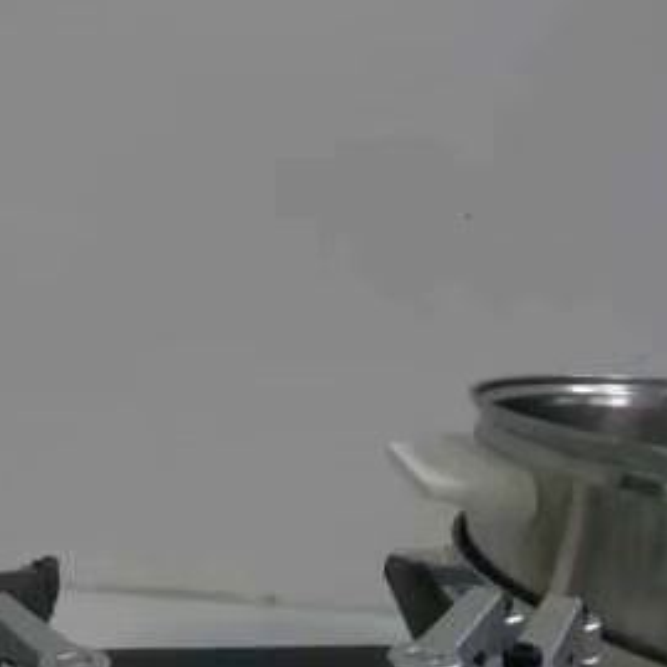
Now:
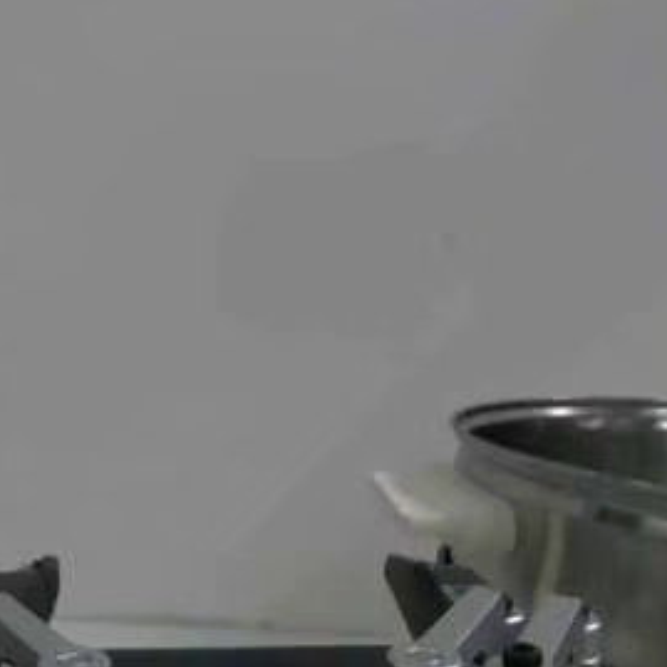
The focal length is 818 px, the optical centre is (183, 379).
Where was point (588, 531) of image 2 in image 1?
[611, 499]
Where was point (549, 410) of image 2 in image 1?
[570, 387]
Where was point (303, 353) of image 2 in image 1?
[317, 326]
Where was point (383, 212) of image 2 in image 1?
[401, 184]
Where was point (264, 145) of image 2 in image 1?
[282, 113]
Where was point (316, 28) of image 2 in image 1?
out of view
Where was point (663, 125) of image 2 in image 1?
out of view
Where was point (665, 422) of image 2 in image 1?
out of view
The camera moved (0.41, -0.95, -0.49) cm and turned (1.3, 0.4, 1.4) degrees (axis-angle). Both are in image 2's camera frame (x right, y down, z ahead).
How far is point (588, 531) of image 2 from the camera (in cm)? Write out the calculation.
In image 1: (611, 499)
Lens distortion: small
With the camera's turn undone = (611, 499) rotated by (-1.3, -0.4, -1.4) degrees = (608, 507)
Disparity in y = 507 − 531 = -24 px
Pixels from centre = 507 − 379 = 128 px
Depth = (focal length × move down − pixels from centre × move ahead) / disparity = (818 × (-0.95) − 128 × (-0.49)) / (-24) = (-777.1 − (-62.72)) / (-24) = -714.38 / (-24) = 29.8 cm
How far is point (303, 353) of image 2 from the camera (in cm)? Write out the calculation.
In image 1: (317, 326)
Lens distortion: small
With the camera's turn undone = (317, 326) rotated by (-1.3, -0.4, -1.4) degrees = (310, 341)
Disparity in y = 341 − 353 = -12 px
Pixels from centre = 341 − 379 = -38 px
Depth = (focal length × move down − pixels from centre × move ahead) / disparity = (818 × (-0.95) − (-38) × (-0.49)) / (-12) = (-777.1 − 18.62) / (-12) = -795.72 / (-12) = 66.3 cm
